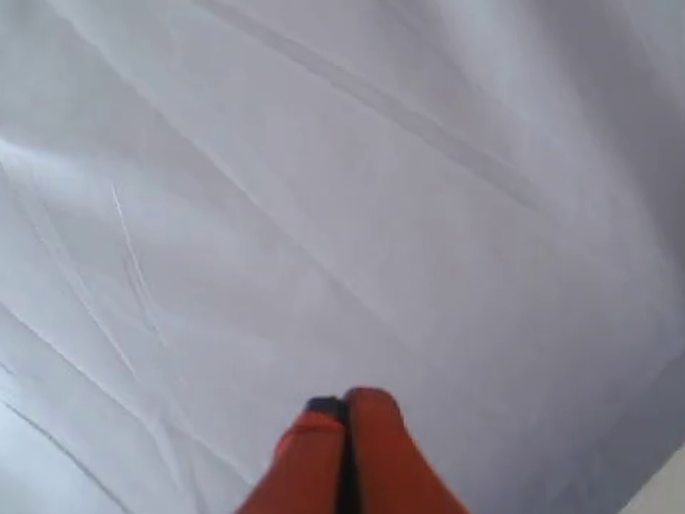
Q: Tell me how far into the scene pixel column 454, row 131 sits, measured from the camera. (Unit: cm) Format: JSON
A: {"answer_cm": 77.6}
Q: How far apart are pixel column 149, row 458 and pixel column 107, row 267 in real space, point to point in cm? Format: JSON
A: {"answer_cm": 23.2}
Q: What's the depth of pixel column 149, row 458 in this frame in cm? Format: JSON
A: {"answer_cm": 85.4}
Q: From where this photo was taken, how far away is pixel column 107, row 267 in cm? Format: JSON
A: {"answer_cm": 84.1}
Q: Based on this photo, what's the distance between pixel column 28, row 154 and pixel column 662, row 196 in cm? Format: JSON
A: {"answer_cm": 71.2}
Q: Now find how far pixel column 454, row 131 is from pixel column 436, row 112. (Unit: cm) Format: JSON
A: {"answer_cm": 2.8}
Q: Find the depth of pixel column 28, row 154. (Unit: cm) Format: JSON
A: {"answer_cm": 84.1}
